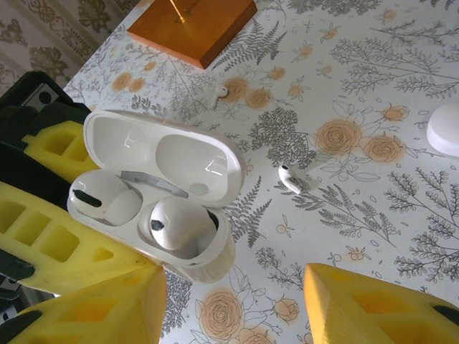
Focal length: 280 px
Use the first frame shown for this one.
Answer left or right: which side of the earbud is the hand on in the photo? right
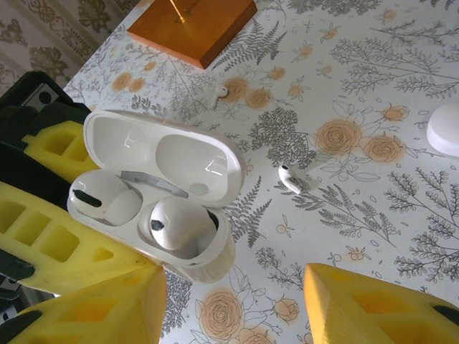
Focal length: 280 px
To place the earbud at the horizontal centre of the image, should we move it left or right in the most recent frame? right
